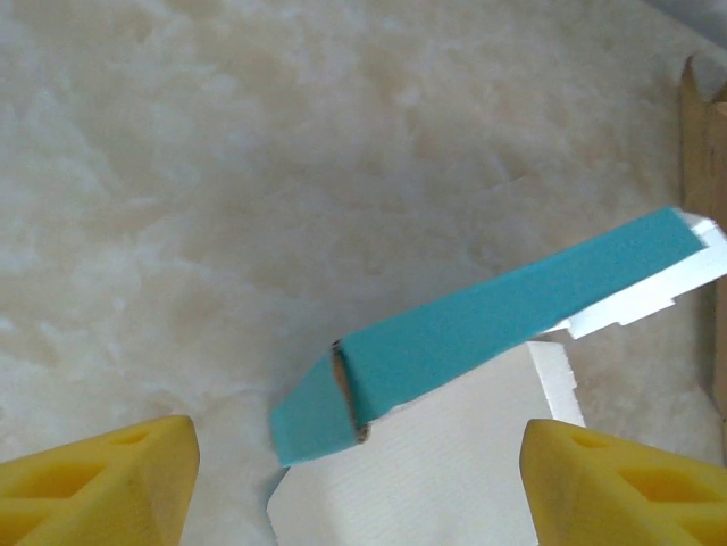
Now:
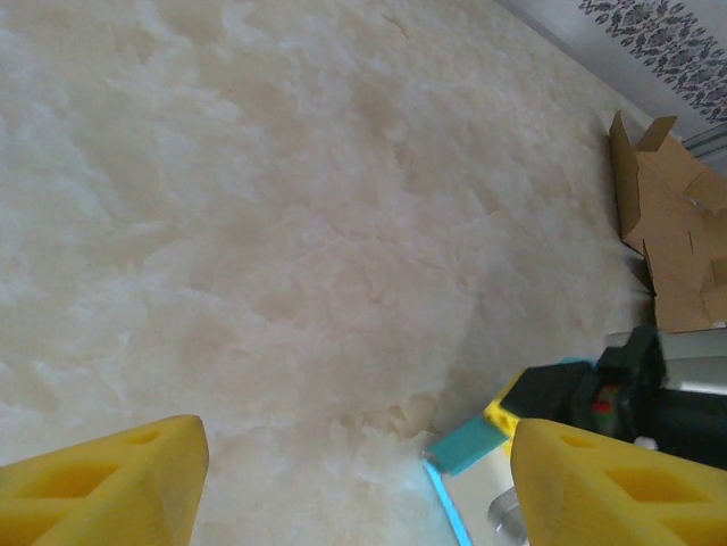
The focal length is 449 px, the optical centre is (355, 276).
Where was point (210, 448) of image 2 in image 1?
[199, 407]
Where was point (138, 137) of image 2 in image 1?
[135, 116]
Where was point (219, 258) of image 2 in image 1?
[212, 230]
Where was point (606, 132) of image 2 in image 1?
[675, 82]
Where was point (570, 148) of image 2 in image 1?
[624, 103]
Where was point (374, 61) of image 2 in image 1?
[386, 22]
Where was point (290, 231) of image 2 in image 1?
[285, 203]
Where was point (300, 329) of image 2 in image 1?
[292, 298]
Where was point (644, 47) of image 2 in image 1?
out of view
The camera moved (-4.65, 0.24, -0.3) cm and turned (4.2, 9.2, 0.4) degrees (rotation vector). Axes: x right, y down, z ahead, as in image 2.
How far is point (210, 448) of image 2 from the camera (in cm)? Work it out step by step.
In image 1: (199, 407)
Lens distortion: small
Without the rotation = (199, 407) rotated by (-4.2, -9.2, -0.4) degrees = (108, 456)
Shift in x = 108 - 210 = -102 px
Pixels from centre = 108 - 355 = -247 px
Depth = (focal length * move right - pixels from centre * move ahead) / shift = (449 * (-4.65) - (-247) * (-0.3)) / (-102) = (-2087.85 - 74.1) / (-102) = -2161.95 / (-102) = 21.2 cm
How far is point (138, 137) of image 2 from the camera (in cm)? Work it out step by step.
In image 1: (135, 116)
Lens distortion: small
Without the rotation = (135, 116) rotated by (-4.2, -9.2, -0.4) degrees = (43, 140)
Shift in x = 43 - 138 = -95 px
Pixels from centre = 43 - 355 = -312 px
Depth = (focal length * move right - pixels from centre * move ahead) / shift = (449 * (-4.65) - (-312) * (-0.3)) / (-95) = (-2087.85 - 93.6) / (-95) = -2181.45 / (-95) = 23.0 cm
